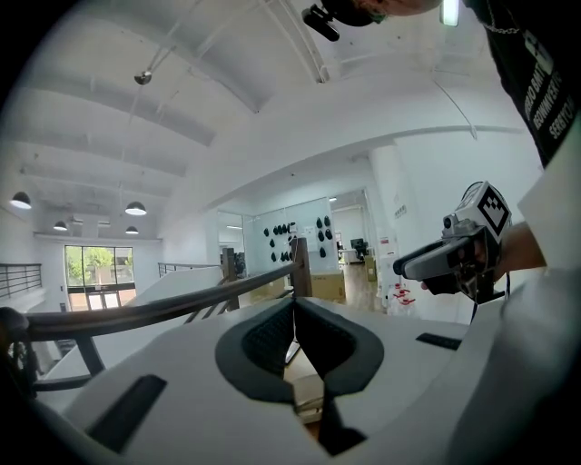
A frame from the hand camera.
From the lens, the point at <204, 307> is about 50.8 centimeters away.
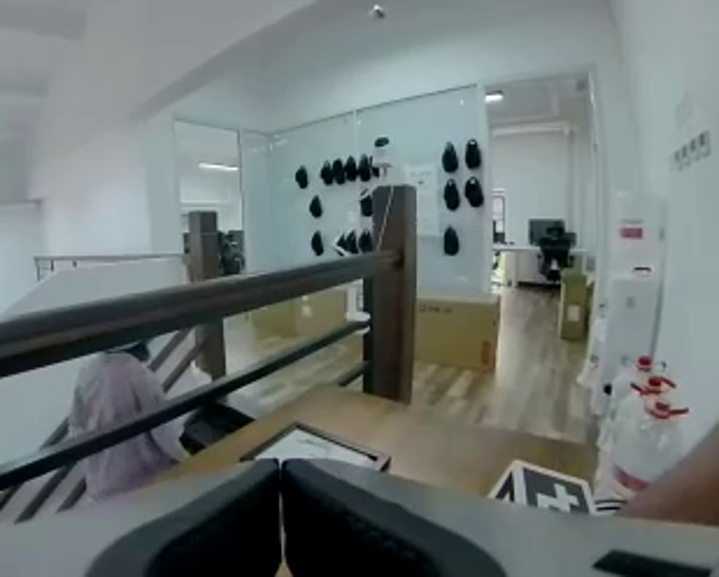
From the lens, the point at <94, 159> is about 297.2 centimeters away.
